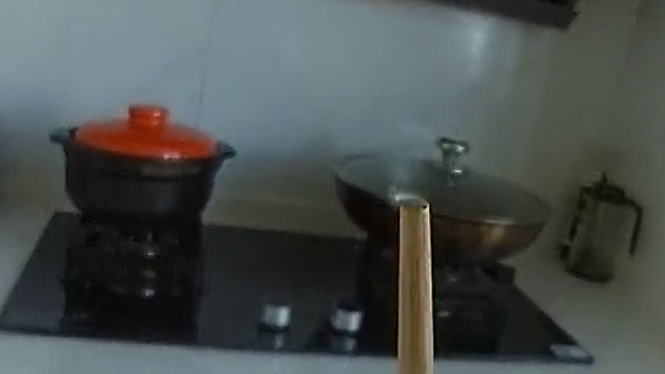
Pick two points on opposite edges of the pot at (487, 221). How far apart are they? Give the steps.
Real span ~ 30.3 cm
Edge pixels: (339, 163), (539, 234)
Apparent span = sqrt((539 - 339)**2 + (234 - 163)**2) = 212 px
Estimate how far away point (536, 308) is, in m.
1.106
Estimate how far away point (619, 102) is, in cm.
136.1
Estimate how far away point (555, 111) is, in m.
1.346
